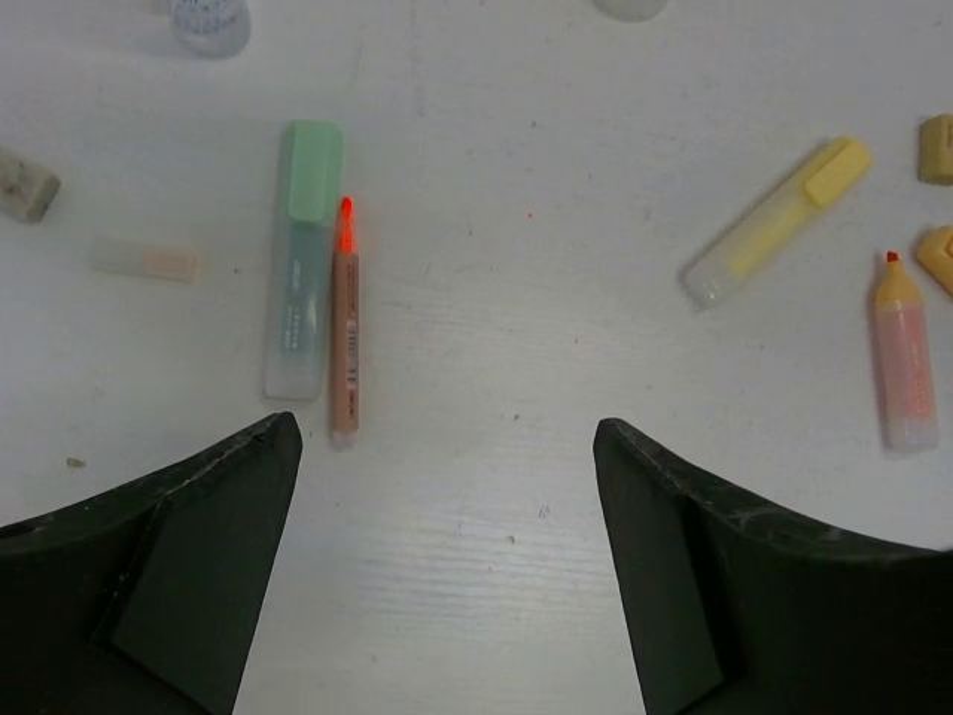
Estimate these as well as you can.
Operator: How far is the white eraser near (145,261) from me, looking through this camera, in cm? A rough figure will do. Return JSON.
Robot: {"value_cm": 24}
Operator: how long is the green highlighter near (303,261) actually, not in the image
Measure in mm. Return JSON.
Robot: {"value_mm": 120}
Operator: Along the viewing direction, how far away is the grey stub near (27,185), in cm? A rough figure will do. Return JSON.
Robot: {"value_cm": 23}
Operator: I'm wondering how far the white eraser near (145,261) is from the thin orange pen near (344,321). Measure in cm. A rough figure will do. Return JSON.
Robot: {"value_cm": 9}
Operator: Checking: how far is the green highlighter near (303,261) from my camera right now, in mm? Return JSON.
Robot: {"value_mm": 246}
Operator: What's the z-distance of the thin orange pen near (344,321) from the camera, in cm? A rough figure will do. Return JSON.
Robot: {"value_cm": 25}
